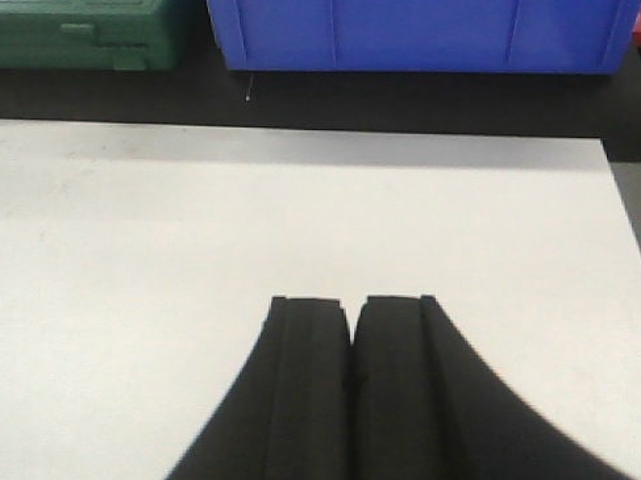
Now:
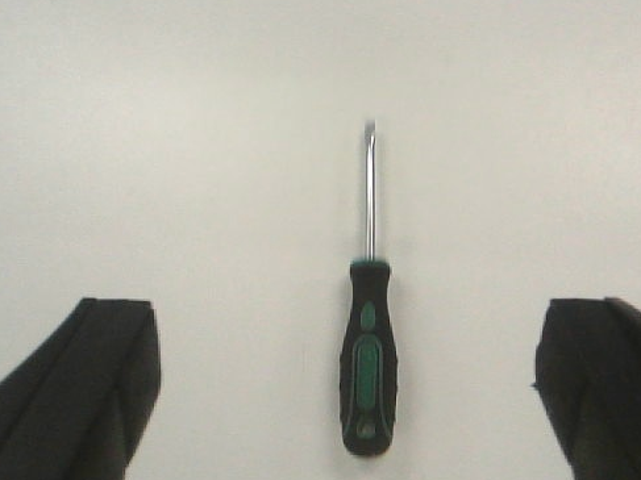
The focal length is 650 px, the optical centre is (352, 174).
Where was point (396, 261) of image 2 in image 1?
hidden
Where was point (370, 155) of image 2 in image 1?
hidden
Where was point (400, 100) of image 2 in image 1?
hidden
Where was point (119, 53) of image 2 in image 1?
[94, 285]
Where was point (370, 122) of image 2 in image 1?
hidden
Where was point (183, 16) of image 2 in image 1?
[156, 255]
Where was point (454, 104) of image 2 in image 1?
hidden
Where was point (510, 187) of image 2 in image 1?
hidden
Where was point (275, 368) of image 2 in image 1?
out of view
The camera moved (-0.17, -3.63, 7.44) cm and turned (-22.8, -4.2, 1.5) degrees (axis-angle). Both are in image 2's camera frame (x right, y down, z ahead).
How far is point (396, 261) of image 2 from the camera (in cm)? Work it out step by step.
In image 1: hidden, so can't triangulate
Depth by eye ≈ 41.3 cm
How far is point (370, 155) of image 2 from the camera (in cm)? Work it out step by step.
In image 1: hidden, so can't triangulate
Depth by eye ≈ 44.7 cm
